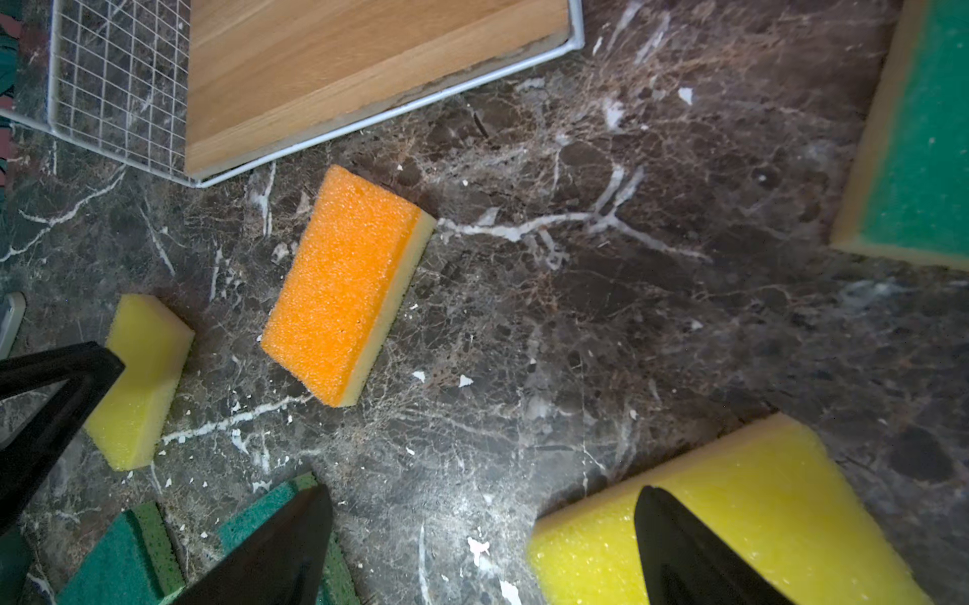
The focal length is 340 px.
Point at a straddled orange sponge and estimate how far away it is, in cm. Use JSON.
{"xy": [368, 232], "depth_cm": 18.9}
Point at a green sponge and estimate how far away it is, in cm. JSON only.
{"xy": [129, 570], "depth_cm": 25.3}
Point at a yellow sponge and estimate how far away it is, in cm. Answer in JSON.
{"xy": [149, 339], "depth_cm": 26.1}
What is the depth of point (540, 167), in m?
0.176
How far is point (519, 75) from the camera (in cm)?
18.3
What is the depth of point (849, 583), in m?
0.107
